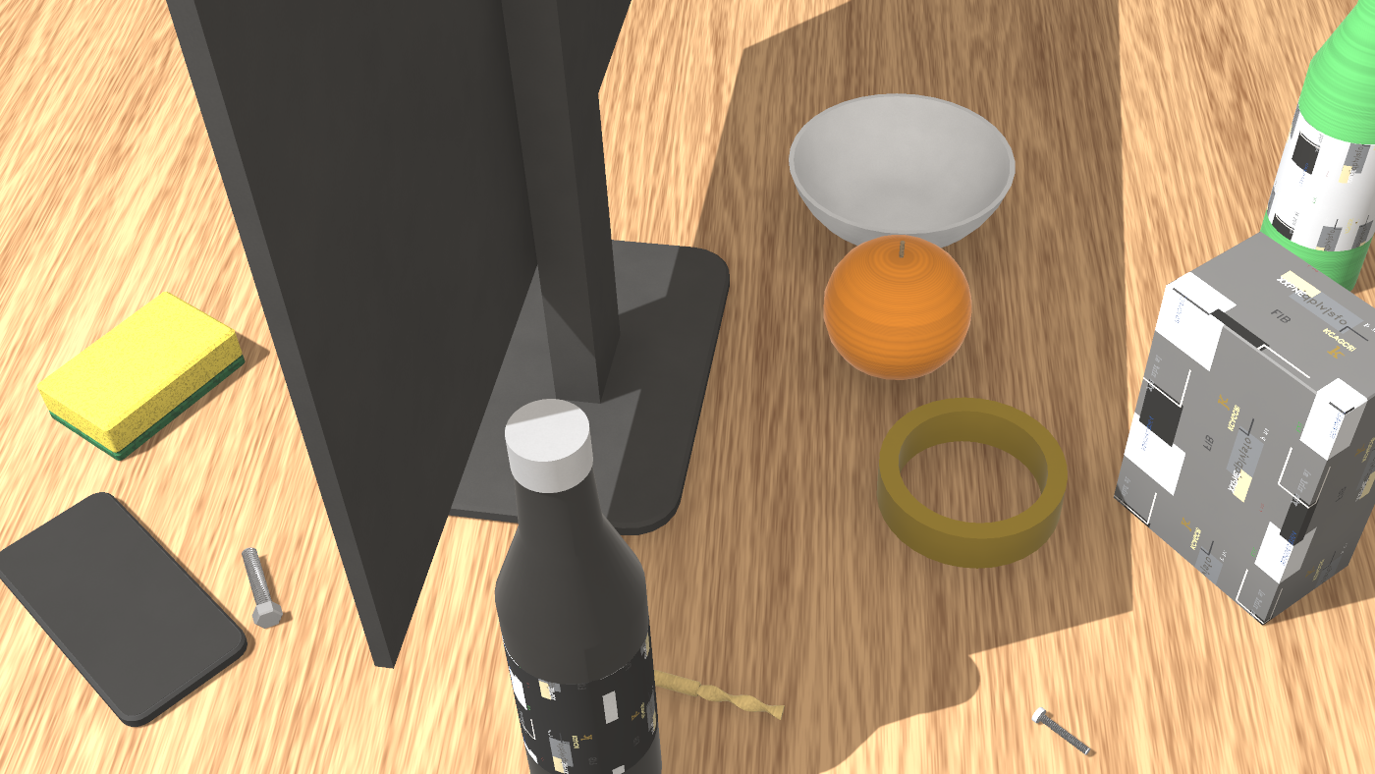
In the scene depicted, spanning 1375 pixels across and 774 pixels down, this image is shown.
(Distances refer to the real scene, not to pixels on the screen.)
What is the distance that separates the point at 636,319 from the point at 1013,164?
0.245 m

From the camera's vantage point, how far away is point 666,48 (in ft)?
3.682

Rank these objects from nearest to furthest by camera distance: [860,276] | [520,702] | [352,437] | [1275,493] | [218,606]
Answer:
1. [352,437]
2. [520,702]
3. [1275,493]
4. [218,606]
5. [860,276]

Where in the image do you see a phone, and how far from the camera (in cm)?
[120, 608], 78.8 cm

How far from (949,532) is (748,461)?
12.3cm

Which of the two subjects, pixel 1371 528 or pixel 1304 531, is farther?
pixel 1371 528

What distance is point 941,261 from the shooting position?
852 mm

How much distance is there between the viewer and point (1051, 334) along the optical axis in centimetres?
91.1

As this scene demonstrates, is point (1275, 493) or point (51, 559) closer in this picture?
point (1275, 493)

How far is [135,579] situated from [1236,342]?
544 mm

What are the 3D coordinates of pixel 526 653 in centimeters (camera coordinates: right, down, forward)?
(-6.2, 10.4, 61.6)

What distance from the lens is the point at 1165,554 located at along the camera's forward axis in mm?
799

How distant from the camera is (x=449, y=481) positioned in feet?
2.272

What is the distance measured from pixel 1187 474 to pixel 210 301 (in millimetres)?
571

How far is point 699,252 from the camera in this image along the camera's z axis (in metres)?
0.955

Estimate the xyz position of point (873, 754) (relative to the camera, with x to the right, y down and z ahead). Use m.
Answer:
(0.085, 0.169, 0.726)

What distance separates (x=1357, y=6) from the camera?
814 mm

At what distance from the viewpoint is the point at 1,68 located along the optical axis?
113.4 cm
